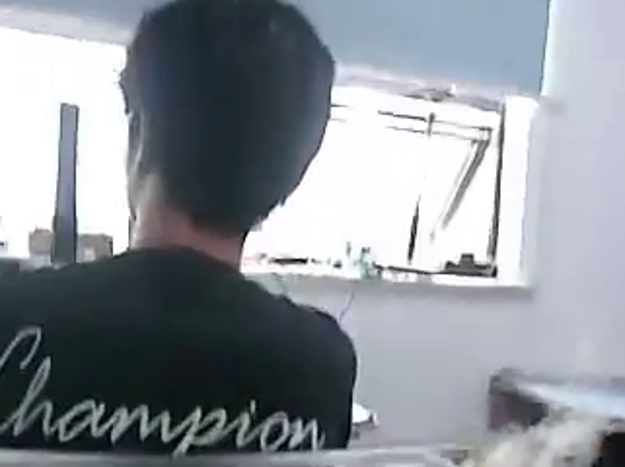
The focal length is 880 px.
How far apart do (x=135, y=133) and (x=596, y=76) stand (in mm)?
1565

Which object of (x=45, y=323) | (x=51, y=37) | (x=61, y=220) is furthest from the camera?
(x=51, y=37)

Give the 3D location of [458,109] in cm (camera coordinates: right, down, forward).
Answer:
(34.0, -28.9, 205.4)

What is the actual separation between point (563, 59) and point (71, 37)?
1090 mm

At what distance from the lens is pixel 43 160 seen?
1884 mm

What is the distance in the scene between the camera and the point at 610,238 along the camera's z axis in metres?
2.130

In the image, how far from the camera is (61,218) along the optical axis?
4.424 ft

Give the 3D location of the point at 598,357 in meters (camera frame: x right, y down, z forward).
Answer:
(0.718, 0.308, 2.131)

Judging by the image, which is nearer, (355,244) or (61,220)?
(61,220)

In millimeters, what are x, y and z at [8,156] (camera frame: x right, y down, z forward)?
(-601, -149, 1878)

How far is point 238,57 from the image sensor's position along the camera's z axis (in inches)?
30.59

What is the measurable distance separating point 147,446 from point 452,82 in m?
1.395

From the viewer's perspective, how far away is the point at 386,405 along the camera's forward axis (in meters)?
2.049

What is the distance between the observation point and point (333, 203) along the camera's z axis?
6.652ft

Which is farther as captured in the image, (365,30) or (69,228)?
(365,30)

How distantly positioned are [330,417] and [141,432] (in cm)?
17.6

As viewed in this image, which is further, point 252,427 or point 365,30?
point 365,30

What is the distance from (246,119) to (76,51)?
1.211 m

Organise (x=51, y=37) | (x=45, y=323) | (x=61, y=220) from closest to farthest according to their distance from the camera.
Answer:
(x=45, y=323) → (x=61, y=220) → (x=51, y=37)

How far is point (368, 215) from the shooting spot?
2.042 metres

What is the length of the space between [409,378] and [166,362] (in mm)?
1389

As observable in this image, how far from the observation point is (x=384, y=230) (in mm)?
2049

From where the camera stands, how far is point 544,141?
208.4 centimetres
